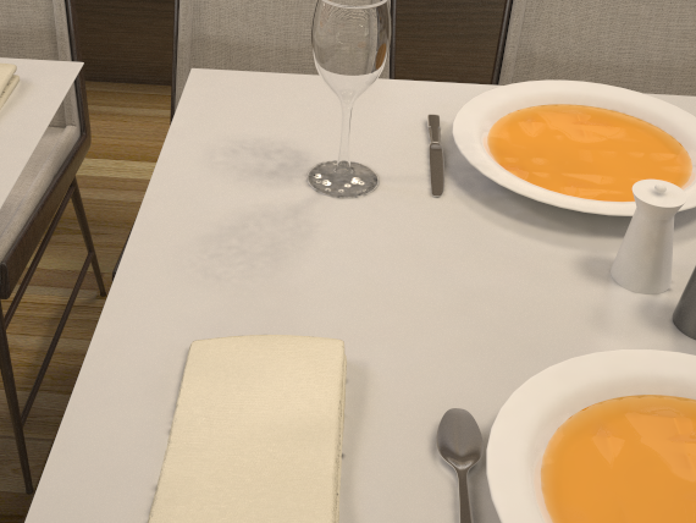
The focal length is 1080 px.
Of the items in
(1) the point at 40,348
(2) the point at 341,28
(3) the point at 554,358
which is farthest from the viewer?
(1) the point at 40,348

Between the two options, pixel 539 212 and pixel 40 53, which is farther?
pixel 40 53

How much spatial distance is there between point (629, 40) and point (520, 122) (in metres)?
0.56

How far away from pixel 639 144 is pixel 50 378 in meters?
1.24

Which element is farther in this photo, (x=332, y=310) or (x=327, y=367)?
(x=332, y=310)

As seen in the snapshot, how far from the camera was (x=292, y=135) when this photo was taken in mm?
1332

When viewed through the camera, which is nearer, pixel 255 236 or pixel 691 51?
pixel 255 236

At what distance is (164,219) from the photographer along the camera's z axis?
1166mm

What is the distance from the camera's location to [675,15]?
1797mm

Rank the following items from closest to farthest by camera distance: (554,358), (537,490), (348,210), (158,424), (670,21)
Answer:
(537,490)
(158,424)
(554,358)
(348,210)
(670,21)

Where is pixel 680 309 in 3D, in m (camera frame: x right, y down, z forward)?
(0.31, 0.04, 1.06)

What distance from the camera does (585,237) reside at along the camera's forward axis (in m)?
1.18

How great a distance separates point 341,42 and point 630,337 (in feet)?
1.33

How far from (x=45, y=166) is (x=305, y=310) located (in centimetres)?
89

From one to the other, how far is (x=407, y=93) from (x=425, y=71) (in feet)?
5.34

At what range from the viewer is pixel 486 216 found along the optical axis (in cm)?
120

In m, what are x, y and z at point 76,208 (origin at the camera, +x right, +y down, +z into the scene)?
(-0.52, -0.10, 2.06)

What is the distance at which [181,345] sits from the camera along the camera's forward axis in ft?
3.28

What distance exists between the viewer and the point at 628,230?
1.10 meters

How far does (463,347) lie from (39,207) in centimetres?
92

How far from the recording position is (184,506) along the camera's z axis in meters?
0.84

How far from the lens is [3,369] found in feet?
5.54

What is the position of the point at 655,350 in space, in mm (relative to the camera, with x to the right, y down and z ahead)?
(267, 75, 983)
